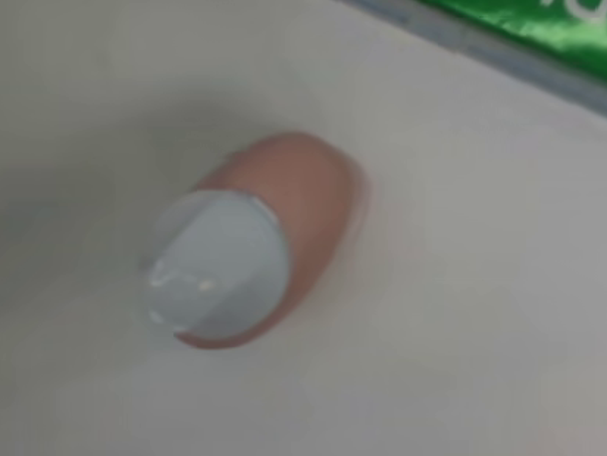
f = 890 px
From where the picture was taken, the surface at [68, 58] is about 27.6 cm away.
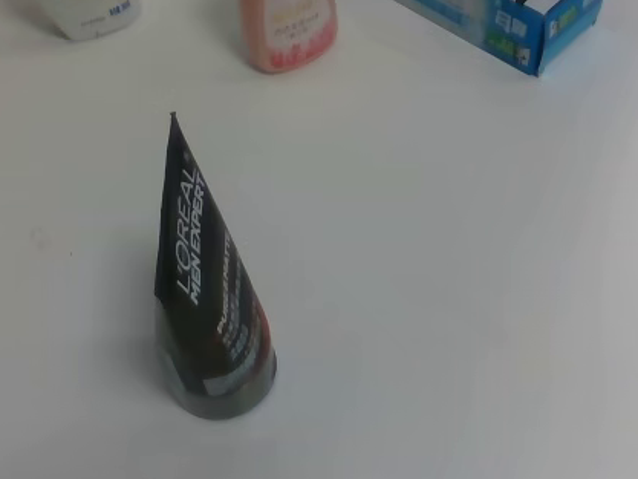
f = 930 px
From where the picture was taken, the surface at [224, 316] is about 34.3 cm away.
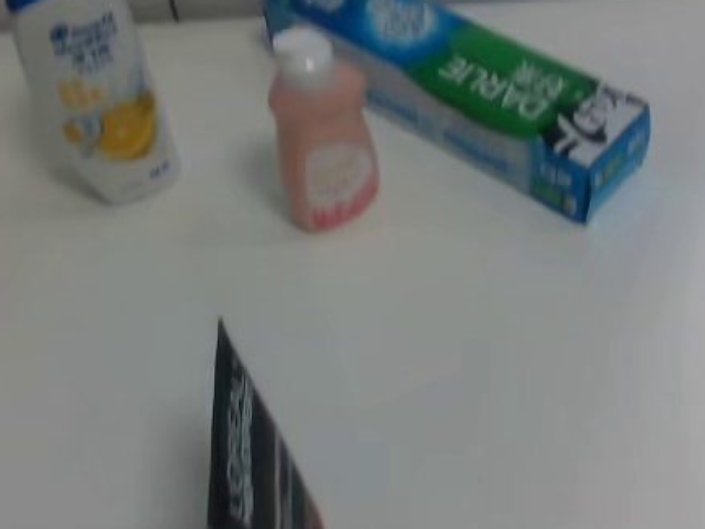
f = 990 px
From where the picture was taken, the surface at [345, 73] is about 49.1 cm away.
